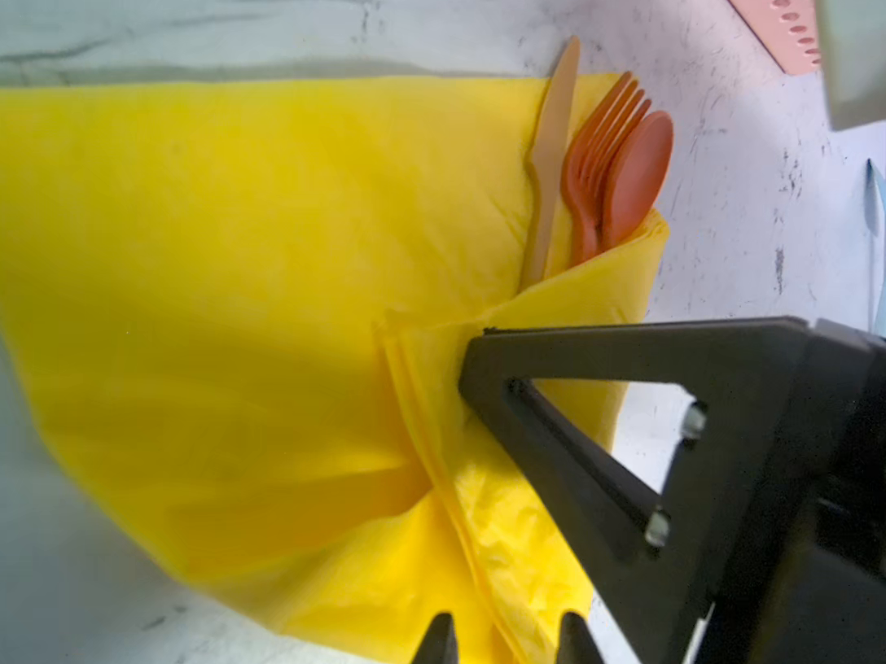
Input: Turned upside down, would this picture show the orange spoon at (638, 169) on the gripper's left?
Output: yes
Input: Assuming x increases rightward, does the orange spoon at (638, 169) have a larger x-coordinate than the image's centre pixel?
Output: yes
